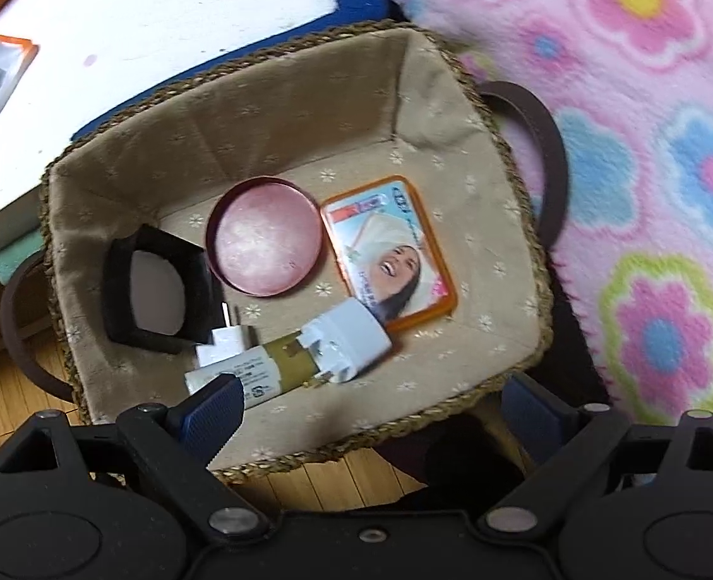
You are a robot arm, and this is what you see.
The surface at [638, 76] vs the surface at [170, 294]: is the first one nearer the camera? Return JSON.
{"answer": true}
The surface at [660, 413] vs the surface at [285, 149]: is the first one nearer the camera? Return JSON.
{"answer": true}
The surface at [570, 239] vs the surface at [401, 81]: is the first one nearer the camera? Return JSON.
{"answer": true}
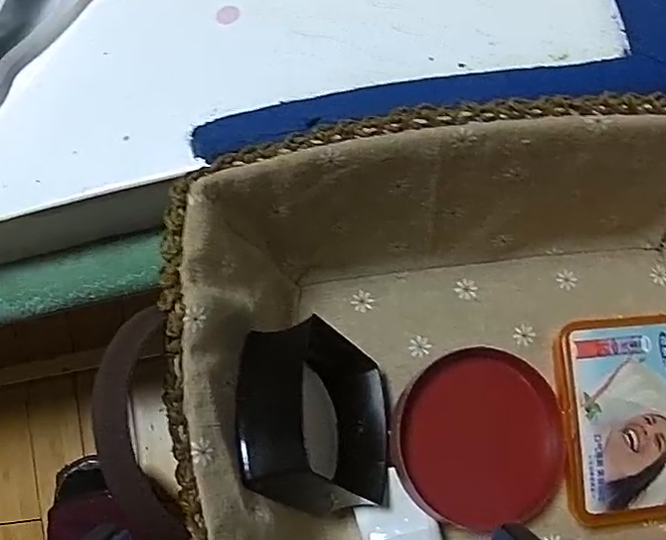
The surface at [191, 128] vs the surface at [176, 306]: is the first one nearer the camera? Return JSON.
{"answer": false}
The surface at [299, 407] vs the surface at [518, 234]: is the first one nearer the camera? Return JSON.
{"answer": true}
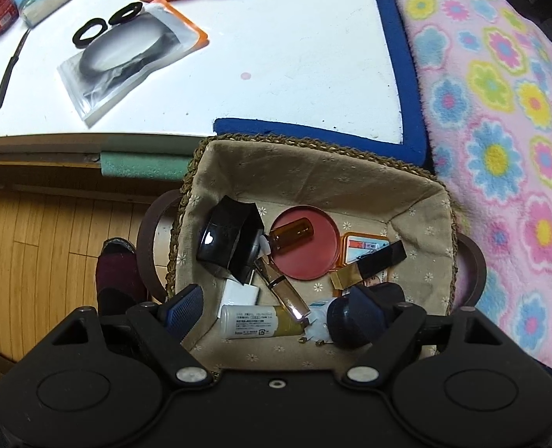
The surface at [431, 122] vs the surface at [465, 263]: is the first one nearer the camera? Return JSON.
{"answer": false}
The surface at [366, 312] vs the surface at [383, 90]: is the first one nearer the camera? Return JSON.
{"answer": true}
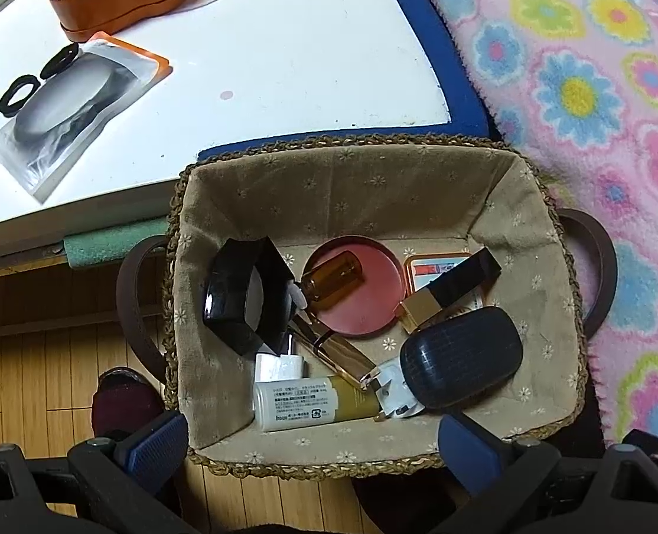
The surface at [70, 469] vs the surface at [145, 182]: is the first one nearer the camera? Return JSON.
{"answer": true}
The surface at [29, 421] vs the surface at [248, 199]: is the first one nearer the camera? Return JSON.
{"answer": false}
